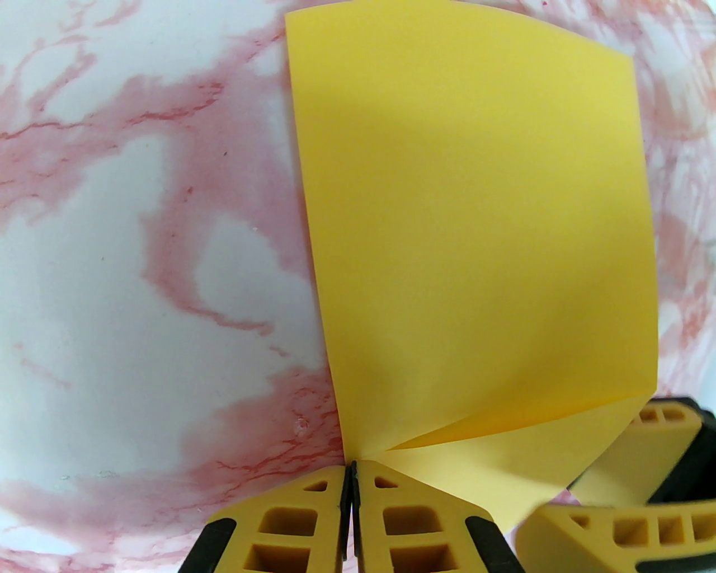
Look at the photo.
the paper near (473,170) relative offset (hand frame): right by 33 millimetres; up by 71 millimetres; forward by 17 millimetres
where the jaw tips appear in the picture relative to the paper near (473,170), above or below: below
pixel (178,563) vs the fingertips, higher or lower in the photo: lower
